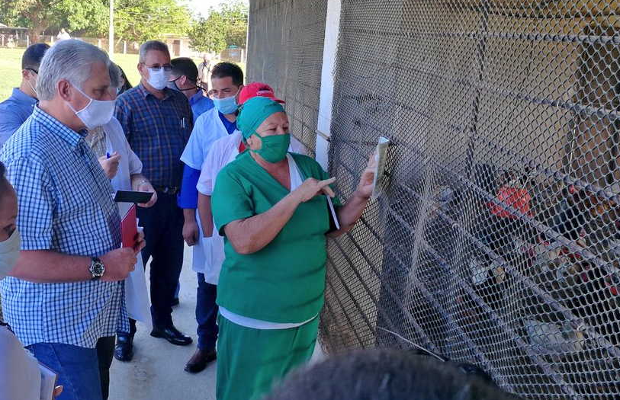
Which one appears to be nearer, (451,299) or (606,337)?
(606,337)

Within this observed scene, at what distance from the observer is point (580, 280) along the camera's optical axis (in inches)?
57.0

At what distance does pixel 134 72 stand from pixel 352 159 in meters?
26.3

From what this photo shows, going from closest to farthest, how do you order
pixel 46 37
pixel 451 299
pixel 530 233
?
pixel 530 233 → pixel 451 299 → pixel 46 37

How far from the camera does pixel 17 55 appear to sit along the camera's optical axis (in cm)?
3695

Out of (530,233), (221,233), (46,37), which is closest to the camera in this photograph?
(530,233)

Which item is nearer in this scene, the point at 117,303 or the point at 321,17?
the point at 117,303

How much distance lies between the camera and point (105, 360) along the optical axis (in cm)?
240

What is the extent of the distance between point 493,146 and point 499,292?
47 centimetres

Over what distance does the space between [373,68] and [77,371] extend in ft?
6.39

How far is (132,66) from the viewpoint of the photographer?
3041 cm

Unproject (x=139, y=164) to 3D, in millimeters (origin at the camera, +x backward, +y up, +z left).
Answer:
(-3151, 207, 983)

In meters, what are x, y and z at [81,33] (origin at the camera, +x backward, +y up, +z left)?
(-50.16, 15.39, 21.08)

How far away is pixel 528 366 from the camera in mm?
1581

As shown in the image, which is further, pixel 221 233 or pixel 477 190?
pixel 221 233

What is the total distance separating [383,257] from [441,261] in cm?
68

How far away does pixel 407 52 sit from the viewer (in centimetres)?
244

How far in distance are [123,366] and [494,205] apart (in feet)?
9.10

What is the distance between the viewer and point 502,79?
5.97 feet

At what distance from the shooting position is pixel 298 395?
18.8 inches

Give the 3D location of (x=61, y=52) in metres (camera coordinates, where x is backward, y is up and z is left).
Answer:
(-2.06, 0.56, 0.94)

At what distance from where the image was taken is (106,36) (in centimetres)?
4992

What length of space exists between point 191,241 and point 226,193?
1.32 m
